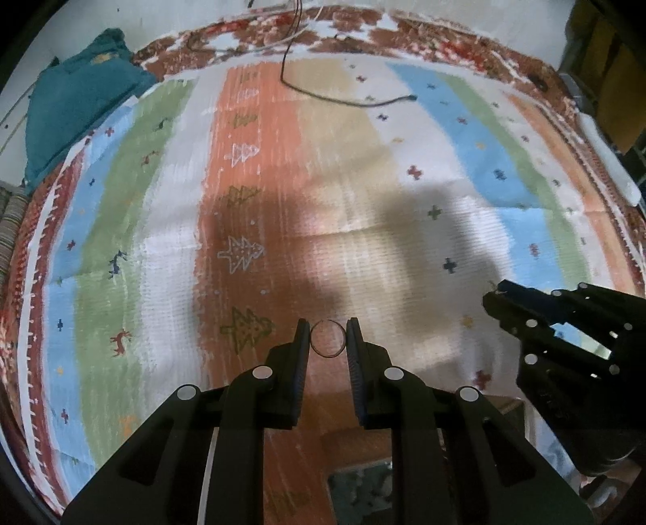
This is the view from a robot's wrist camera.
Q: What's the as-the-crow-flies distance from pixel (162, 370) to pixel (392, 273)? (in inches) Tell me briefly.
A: Going straight from pixel (162, 370) to pixel (392, 273) covers 8.6 inches.
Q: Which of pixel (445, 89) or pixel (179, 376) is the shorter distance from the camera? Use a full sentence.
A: Of pixel (445, 89) and pixel (179, 376), the camera is closer to pixel (179, 376).
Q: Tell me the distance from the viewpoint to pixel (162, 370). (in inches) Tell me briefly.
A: The scene depth at pixel (162, 370) is 6.4 inches.
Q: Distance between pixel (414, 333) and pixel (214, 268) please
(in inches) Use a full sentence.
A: The direct distance between pixel (414, 333) and pixel (214, 268) works out to 7.0 inches.
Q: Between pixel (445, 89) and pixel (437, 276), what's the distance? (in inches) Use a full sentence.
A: A string stretched from pixel (445, 89) to pixel (437, 276) would measure 16.1 inches.
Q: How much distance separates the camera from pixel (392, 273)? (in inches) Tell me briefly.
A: Pixel (392, 273) is at a depth of 8.4 inches.
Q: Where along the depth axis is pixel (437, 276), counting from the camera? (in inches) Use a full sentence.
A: Seen from the camera, pixel (437, 276) lies at a depth of 8.4 inches.
